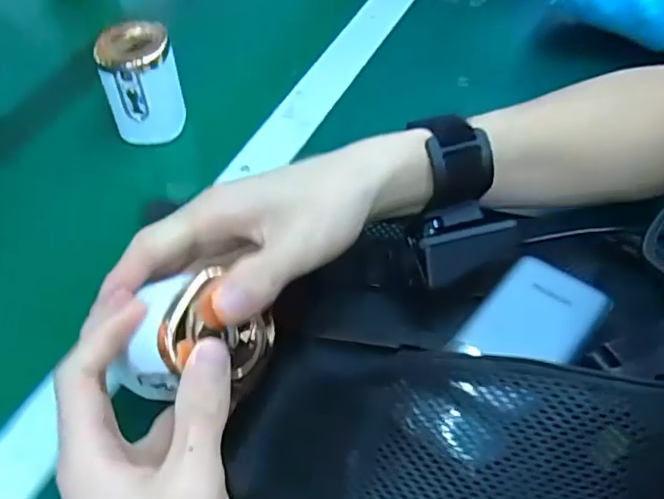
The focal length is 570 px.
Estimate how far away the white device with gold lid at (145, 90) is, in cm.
45.3
